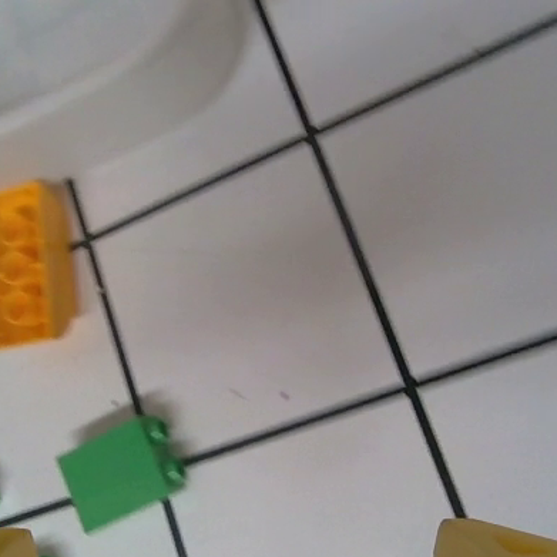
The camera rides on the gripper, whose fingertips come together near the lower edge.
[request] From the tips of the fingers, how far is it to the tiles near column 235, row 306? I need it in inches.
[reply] approx. 5.2 in
